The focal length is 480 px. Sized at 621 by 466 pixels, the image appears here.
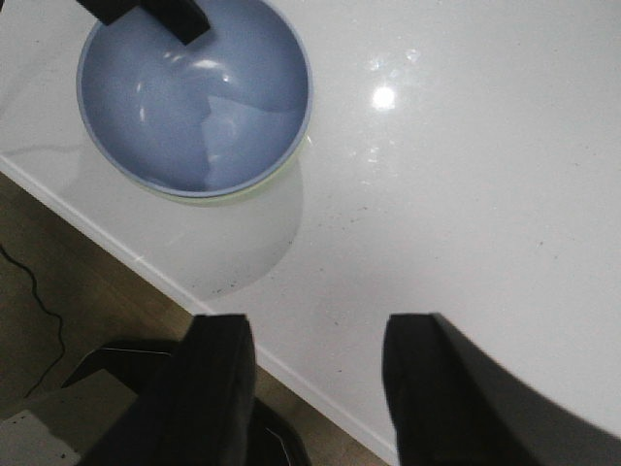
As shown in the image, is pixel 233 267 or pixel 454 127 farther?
pixel 454 127

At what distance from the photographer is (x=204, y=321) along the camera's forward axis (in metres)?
0.10

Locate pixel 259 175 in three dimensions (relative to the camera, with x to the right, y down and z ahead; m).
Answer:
(-0.031, -0.030, 0.308)

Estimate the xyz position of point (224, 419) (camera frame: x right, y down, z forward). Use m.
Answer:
(-0.013, 0.032, 0.077)

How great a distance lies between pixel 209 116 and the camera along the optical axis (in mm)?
342

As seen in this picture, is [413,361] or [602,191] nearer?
[413,361]

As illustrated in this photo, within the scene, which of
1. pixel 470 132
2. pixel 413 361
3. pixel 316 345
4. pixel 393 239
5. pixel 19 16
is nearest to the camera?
pixel 413 361

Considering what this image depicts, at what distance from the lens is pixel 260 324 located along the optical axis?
311 mm

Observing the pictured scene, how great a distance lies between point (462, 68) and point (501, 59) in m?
0.03

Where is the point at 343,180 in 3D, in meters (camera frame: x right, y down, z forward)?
(0.025, -0.030, 0.341)

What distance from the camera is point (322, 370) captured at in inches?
11.87

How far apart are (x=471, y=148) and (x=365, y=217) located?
0.307ft

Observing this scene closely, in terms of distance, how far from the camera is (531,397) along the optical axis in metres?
0.08

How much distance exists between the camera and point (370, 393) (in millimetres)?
296

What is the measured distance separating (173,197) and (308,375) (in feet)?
0.45

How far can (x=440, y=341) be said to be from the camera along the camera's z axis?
3.77 inches

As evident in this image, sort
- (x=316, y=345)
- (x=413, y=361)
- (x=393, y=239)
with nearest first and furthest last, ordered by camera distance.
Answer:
1. (x=413, y=361)
2. (x=316, y=345)
3. (x=393, y=239)

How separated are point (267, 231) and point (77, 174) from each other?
14.6 centimetres

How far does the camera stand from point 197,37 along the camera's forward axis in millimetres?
324

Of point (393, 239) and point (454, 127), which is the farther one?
point (454, 127)

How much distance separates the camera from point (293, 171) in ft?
1.13

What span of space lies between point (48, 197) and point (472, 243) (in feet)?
0.98

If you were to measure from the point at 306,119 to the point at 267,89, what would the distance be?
0.07 meters
